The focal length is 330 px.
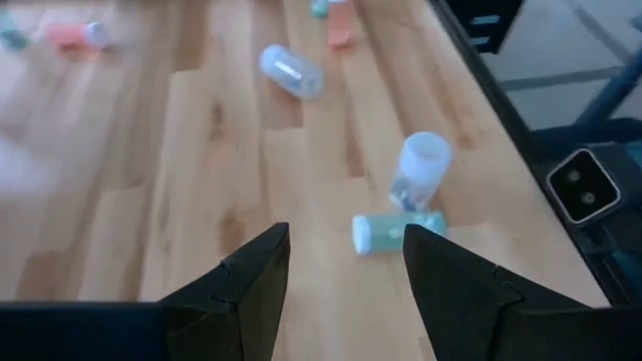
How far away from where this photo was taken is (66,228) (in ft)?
0.827

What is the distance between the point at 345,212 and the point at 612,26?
2.203 meters

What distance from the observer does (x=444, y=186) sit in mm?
266

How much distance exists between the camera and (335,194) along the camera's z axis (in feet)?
0.866

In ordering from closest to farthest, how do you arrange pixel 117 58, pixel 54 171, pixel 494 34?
pixel 54 171, pixel 117 58, pixel 494 34

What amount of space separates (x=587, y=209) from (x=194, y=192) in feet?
0.957

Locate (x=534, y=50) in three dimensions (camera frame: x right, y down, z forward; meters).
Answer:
(1.033, -0.650, 1.574)

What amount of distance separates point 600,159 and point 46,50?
0.545 meters

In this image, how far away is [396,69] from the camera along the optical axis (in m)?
0.342

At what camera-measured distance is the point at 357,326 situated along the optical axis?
21.2 cm

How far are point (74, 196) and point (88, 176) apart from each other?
19mm

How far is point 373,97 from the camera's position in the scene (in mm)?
321

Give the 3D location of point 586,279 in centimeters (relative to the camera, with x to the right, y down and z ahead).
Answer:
(18.4, 6.7, 22.4)

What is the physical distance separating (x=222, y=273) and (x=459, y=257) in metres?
0.056

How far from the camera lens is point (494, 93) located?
1.046 ft

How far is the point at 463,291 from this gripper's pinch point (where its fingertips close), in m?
0.044

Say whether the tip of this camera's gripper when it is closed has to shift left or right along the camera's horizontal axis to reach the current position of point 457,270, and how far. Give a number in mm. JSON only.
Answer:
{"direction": "right", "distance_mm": 20}

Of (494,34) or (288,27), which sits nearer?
(288,27)

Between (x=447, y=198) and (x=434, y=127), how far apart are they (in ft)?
0.242

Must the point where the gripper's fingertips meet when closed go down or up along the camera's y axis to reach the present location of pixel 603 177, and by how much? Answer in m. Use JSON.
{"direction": "up", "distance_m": 0.023}

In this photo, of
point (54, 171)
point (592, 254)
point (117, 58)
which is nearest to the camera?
point (592, 254)

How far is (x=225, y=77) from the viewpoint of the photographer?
34.1 centimetres

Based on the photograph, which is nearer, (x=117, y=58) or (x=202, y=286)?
(x=202, y=286)

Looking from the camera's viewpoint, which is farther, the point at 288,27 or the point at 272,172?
the point at 288,27

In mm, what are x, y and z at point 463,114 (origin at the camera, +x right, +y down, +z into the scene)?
(133, -65, 307)

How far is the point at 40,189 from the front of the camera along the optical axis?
0.892 ft

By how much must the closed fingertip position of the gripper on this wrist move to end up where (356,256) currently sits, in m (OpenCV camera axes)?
(0.014, 0.034, 0.127)
